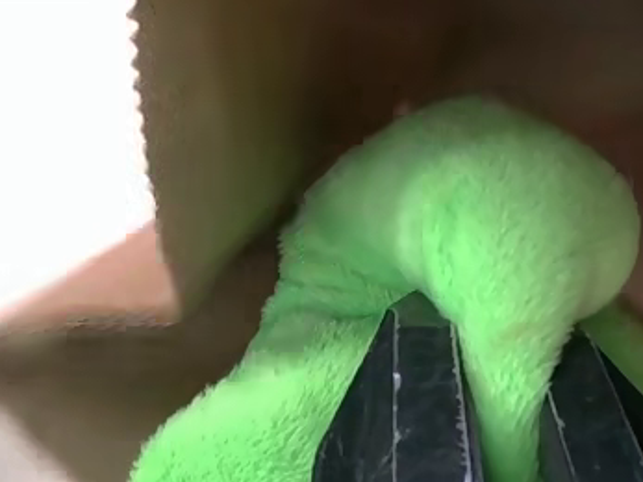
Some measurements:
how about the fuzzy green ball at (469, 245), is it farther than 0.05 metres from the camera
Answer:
Yes
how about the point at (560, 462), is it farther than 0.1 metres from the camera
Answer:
No
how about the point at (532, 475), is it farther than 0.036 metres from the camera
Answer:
Yes
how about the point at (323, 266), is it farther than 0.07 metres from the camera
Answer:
Yes
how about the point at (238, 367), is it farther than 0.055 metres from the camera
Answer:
Yes
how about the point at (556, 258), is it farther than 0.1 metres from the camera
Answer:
No
